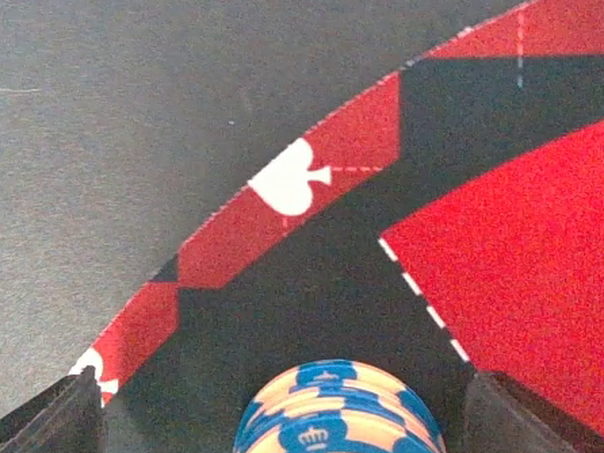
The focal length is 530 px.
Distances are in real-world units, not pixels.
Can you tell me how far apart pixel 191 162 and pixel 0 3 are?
2.03 inches

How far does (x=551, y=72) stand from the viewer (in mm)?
94

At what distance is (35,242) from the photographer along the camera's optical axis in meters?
0.104

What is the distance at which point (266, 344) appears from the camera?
10.1cm

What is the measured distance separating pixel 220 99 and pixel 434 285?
5.3 centimetres

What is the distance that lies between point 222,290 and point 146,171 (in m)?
0.027

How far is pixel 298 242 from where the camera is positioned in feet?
0.325

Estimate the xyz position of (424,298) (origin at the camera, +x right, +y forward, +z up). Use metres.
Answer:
(0.022, 0.098, -0.013)

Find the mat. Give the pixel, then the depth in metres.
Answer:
[573, 241], 0.096 metres

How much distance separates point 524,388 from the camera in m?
0.084

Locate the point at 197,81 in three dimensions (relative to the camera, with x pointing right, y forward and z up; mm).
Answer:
(-20, 99, 28)

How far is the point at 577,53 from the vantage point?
93 millimetres

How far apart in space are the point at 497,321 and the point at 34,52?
0.103 m

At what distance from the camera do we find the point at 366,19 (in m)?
0.096

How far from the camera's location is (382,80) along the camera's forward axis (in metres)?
0.096
